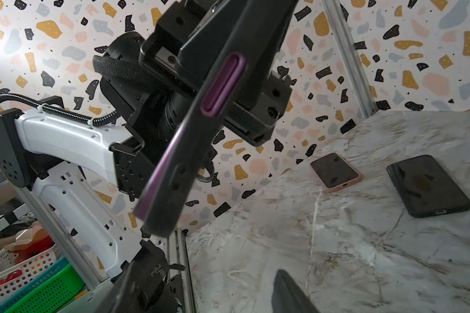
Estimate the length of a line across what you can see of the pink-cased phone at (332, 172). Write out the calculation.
Real size: about 7.5 cm
Edge pixels: (320, 180), (348, 164)
Size in pixels = sqrt((348 - 320)^2 + (180 - 164)^2) = 32 px
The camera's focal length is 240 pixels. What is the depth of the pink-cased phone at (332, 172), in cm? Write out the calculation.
Distance = focal length * real size / size in pixels = 240 * 7.5 / 32 = 56.2 cm
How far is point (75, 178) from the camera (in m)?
0.403
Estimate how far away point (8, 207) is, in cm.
74.1
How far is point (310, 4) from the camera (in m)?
0.740
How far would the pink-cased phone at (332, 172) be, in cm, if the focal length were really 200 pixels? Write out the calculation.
Distance = focal length * real size / size in pixels = 200 * 7.5 / 32 = 46.9 cm
